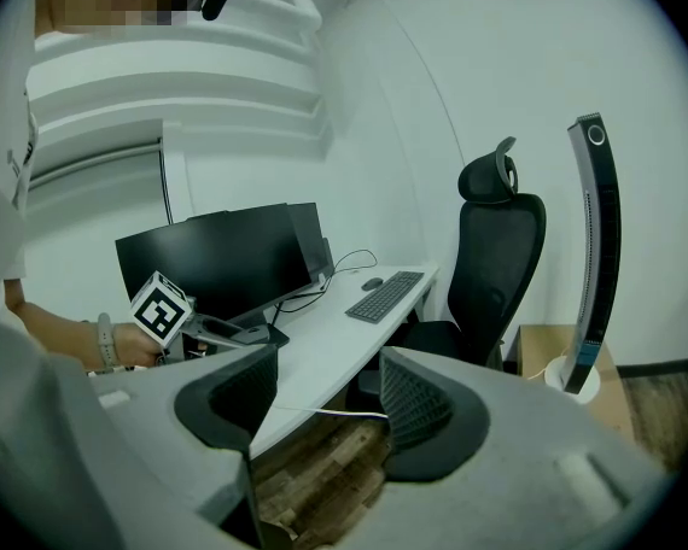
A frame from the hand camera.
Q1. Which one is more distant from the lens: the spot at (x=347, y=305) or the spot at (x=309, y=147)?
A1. the spot at (x=309, y=147)

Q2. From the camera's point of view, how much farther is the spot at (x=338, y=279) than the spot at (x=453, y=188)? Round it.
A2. 27cm

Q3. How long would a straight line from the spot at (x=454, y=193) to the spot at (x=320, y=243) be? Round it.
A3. 76cm

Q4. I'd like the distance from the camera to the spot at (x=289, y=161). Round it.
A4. 95cm

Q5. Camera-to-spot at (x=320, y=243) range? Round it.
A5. 98cm

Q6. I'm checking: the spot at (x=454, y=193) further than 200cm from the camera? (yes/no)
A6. no

